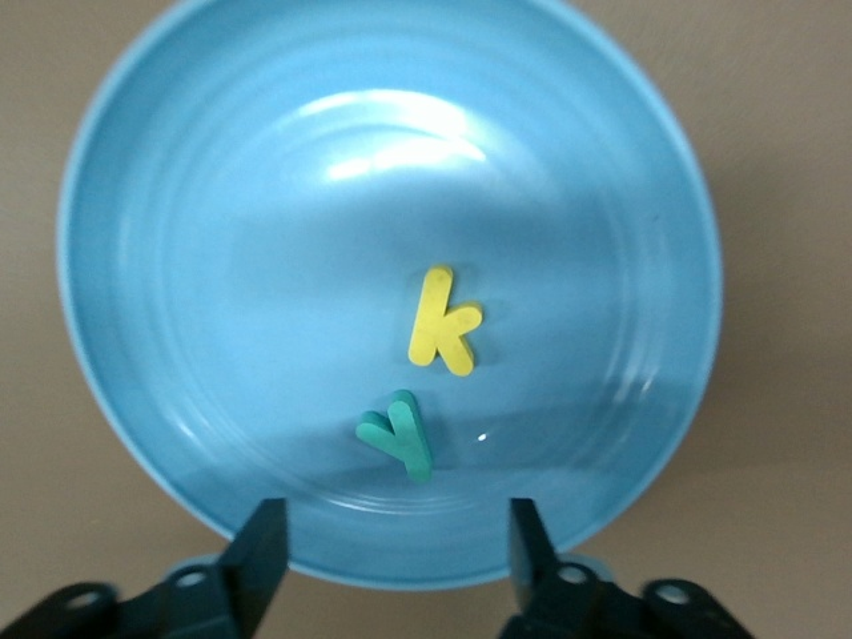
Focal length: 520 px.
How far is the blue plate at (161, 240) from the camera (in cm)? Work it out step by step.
True size ≈ 19.6 cm
Edge pixels: (61, 295), (720, 295)
Apparent size = 720 − 61 = 659 px
Distance from the camera = focal length × true size ÷ apparent size = 520 × 19.6 ÷ 659 = 15.5 cm
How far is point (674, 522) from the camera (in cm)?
19.4
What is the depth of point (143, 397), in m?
0.178
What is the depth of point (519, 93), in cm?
14.1
